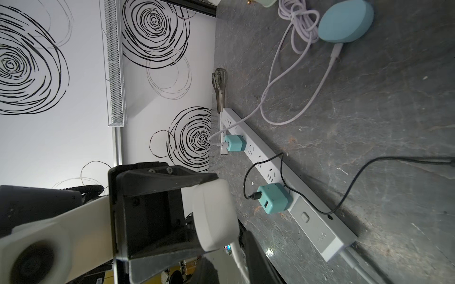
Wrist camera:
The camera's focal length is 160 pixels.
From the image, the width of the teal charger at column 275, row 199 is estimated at 58 mm.
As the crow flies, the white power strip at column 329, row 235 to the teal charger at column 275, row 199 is 88 mm.
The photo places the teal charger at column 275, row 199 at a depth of 289 mm.
